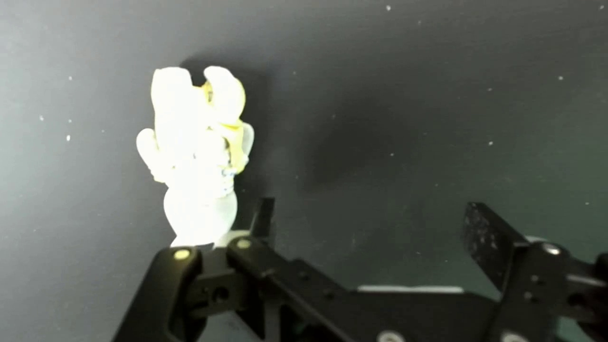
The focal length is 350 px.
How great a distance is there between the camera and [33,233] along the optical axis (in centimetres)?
18.3

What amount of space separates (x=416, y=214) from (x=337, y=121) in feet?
0.259

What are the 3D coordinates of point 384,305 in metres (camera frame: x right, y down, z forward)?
(0.020, 0.034, 0.088)

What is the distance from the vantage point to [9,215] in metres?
0.176

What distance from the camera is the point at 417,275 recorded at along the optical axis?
0.762 feet

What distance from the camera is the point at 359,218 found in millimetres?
205

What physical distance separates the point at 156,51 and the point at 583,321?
0.190m

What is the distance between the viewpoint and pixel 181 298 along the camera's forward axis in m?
0.091

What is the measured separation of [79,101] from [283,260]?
0.409 ft

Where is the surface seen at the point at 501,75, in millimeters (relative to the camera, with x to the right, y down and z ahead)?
(100, -50, 178)

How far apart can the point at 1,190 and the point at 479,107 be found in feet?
0.802

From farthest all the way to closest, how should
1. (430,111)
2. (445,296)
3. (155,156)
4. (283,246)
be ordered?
(283,246), (430,111), (155,156), (445,296)

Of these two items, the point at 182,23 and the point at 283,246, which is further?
the point at 283,246

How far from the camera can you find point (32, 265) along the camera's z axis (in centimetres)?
19.1

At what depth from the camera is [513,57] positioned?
17.5 cm

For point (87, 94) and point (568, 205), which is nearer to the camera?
point (87, 94)

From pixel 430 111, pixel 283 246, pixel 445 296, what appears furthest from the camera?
pixel 283 246

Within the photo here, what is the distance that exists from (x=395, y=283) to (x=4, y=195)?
22.5 cm

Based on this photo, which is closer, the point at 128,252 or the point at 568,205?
the point at 128,252

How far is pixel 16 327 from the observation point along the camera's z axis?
0.682ft

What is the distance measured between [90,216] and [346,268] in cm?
14.9

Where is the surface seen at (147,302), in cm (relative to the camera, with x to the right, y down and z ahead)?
(-4.0, 3.3, 8.7)

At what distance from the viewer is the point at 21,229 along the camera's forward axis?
181 millimetres
